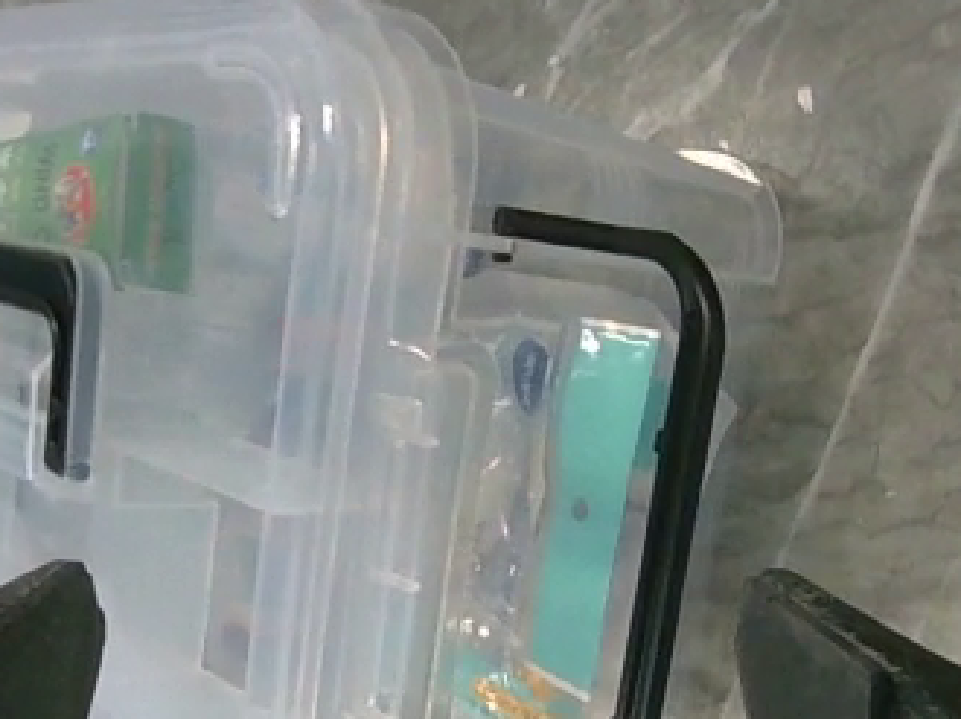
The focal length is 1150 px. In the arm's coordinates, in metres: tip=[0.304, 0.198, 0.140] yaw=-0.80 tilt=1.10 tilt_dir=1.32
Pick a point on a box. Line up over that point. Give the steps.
Box: pixel (237, 310)
Spot straight below the gripper: (883, 524)
Offset right in the image ≈ -0.045 m
Offset up in the image ≈ 0.038 m
Image right, in the arm's axes = (cos(yaw), sin(yaw)) = (cos(-0.80), sin(-0.80)) = (0.697, -0.717)
Image up, in the arm's axes = (-sin(yaw), cos(yaw)) = (0.717, 0.697)
Move = offset right * image right + offset up * image up = -0.045 * (0.697, -0.717) + 0.038 * (0.717, 0.697) = (-0.004, 0.059) m
Goal = tip + move = (0.304, 0.198) + (-0.004, 0.059) = (0.300, 0.257) m
Distance to move = sqrt((-0.004)^2 + 0.059^2) = 0.059 m
Lined up to begin with (within 0.02 m)? 0.059 >= 0.02, so no
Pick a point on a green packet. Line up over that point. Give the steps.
Green packet: pixel (106, 181)
Spot straight below the gripper: (883, 524)
Offset right in the image ≈ -0.088 m
Offset up in the image ≈ 0.064 m
Image right, in the arm's axes = (cos(yaw), sin(yaw)) = (cos(-0.80), sin(-0.80)) = (0.697, -0.717)
Image up, in the arm's axes = (-sin(yaw), cos(yaw)) = (0.717, 0.697)
Move = offset right * image right + offset up * image up = -0.088 * (0.697, -0.717) + 0.064 * (0.717, 0.697) = (-0.015, 0.108) m
Goal = tip + move = (0.304, 0.198) + (-0.015, 0.108) = (0.289, 0.306) m
Distance to move = sqrt((-0.015)^2 + 0.108^2) = 0.109 m
Lined up to begin with (within 0.02 m)? 0.109 >= 0.02, so no
